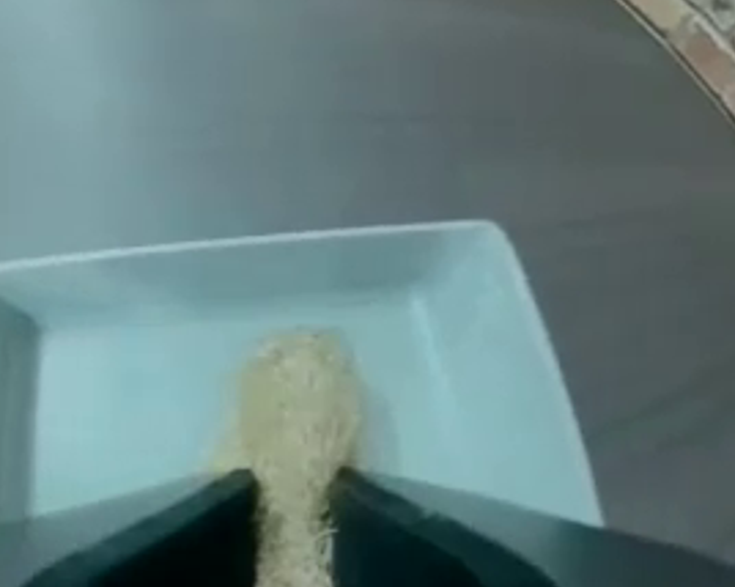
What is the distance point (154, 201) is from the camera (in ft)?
0.55

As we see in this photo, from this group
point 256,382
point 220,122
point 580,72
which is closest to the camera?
point 256,382

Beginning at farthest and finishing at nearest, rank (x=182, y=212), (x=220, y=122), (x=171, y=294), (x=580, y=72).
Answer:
(x=580, y=72), (x=220, y=122), (x=182, y=212), (x=171, y=294)

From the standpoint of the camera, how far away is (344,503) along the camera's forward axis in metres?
0.10

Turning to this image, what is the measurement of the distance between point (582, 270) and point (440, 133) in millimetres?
110

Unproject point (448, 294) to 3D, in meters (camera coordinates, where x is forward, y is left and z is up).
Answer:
(0.173, -0.034, -0.001)

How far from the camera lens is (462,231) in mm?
162

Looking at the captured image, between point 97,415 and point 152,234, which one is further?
point 152,234

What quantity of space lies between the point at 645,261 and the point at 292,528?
247 millimetres

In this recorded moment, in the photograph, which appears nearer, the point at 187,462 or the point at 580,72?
the point at 187,462

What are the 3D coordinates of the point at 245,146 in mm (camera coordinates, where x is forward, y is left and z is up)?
(194, 60, 74)

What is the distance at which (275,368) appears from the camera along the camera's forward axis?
0.365 ft

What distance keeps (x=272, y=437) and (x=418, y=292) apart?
9.3 cm

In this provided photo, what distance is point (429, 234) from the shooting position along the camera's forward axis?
6.24 inches

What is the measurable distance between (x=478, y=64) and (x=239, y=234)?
228 mm

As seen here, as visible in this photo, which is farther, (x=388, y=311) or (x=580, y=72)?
(x=580, y=72)

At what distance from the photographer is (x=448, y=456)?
152 millimetres

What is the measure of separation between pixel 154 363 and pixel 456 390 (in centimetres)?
11.5

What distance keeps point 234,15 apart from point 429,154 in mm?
174

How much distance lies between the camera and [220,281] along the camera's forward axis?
0.14 m

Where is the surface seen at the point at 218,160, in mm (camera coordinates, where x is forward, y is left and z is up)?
(187, 72, 65)

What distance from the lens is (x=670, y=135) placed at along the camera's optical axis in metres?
0.32

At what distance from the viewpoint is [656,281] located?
233 mm
